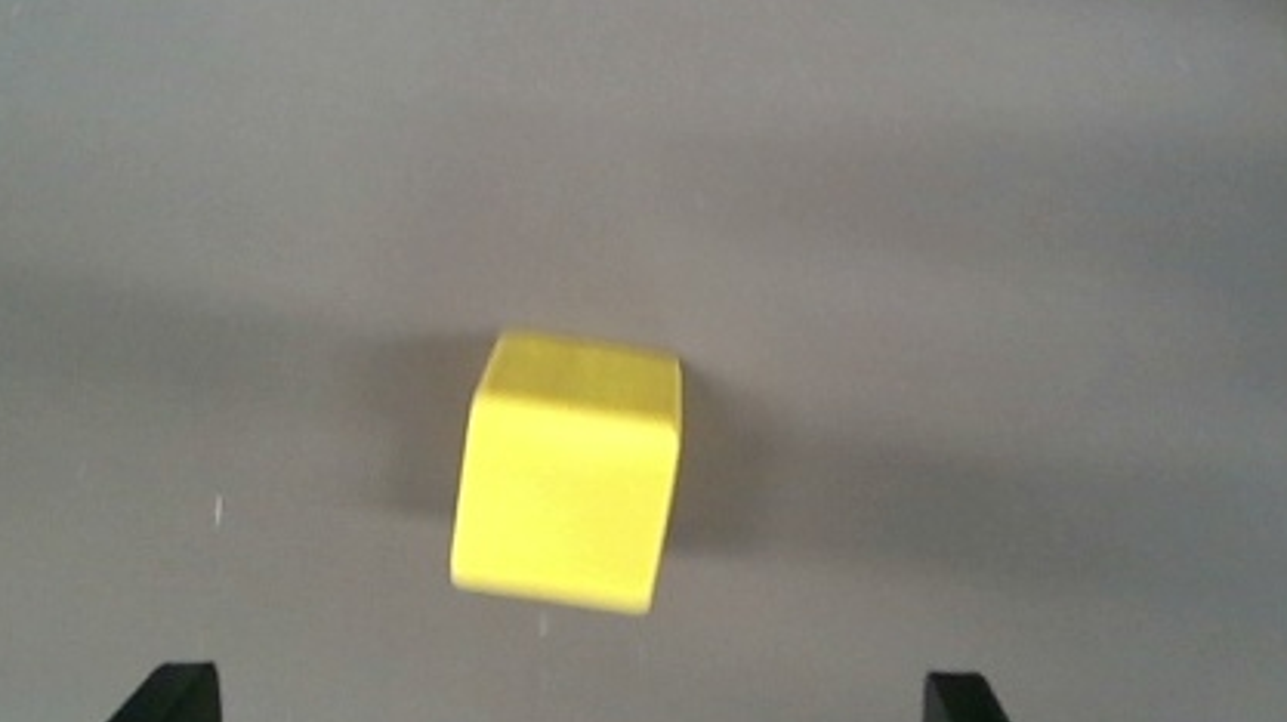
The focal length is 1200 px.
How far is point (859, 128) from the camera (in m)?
0.306
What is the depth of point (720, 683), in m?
0.349
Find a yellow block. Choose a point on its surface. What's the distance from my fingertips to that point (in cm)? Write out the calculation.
Where the fingertips would meet: at (583, 702), depth ≈ 16.4 cm
Yellow block: at (569, 470), depth ≈ 28.0 cm
Forward = object depth − fingertip depth = 28.0 − 16.4 = 11.6 cm
Right of the fingertips ≈ -1.1 cm
Down from the fingertips ≈ -1.2 cm
Total distance = √(forward² + right² + down²) = √(11.6² + (-1.1)² + (-1.2)²) = 11.7 cm
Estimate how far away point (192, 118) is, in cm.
30.6
